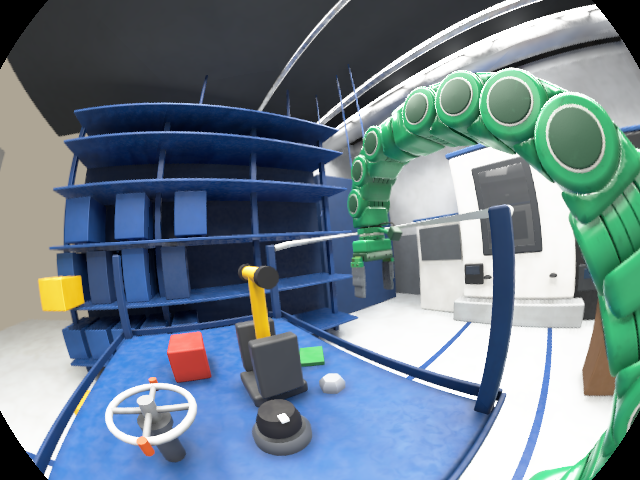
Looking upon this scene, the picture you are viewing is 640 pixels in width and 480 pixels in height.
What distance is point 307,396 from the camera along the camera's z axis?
49.2 cm

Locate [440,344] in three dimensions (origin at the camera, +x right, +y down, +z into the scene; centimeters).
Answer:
(142.8, 123.8, 211.3)

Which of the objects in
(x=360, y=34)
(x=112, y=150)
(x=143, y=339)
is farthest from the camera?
(x=360, y=34)

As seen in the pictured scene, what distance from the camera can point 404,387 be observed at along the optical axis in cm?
47.3

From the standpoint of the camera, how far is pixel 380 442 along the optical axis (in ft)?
0.961

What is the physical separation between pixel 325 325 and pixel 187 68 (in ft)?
15.164

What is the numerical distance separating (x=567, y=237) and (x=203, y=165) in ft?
16.010

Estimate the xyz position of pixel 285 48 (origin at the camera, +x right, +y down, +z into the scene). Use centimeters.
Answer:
(-54.8, -304.1, 250.2)

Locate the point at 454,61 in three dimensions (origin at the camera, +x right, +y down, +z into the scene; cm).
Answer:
(207.0, -274.7, 210.1)

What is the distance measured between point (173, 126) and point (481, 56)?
4453 millimetres

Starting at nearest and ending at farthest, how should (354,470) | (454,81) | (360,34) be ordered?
(454,81), (354,470), (360,34)

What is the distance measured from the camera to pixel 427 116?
0.831 feet

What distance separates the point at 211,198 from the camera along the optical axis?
260.5 cm

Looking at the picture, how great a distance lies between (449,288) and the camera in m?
3.048

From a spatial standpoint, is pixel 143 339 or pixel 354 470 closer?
pixel 354 470

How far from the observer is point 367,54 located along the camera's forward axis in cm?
271.3

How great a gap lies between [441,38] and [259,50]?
2715 millimetres

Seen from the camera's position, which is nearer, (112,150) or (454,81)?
(454,81)

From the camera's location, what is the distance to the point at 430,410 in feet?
1.159

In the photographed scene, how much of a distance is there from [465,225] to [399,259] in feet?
8.057

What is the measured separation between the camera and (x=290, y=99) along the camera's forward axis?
3945 millimetres

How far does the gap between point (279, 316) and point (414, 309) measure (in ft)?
10.399
